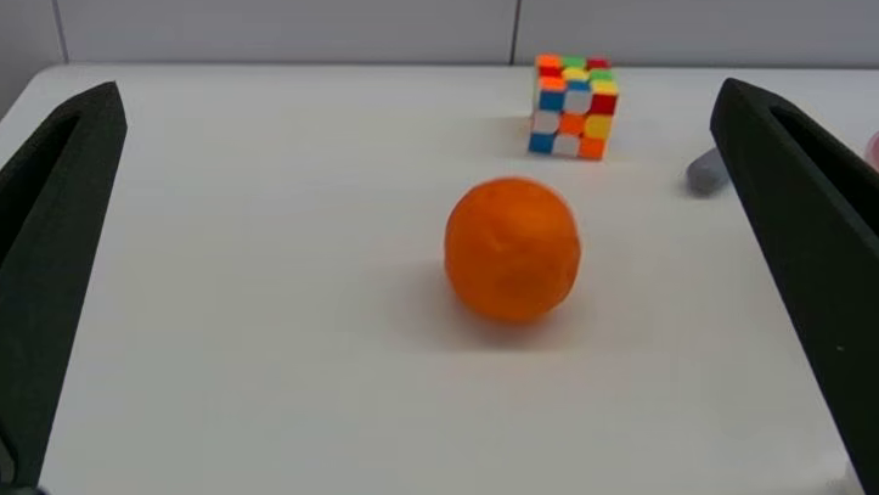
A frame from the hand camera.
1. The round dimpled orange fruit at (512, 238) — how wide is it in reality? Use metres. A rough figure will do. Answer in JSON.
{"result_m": 0.07}
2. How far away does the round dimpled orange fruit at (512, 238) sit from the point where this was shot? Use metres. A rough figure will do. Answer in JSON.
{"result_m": 0.40}
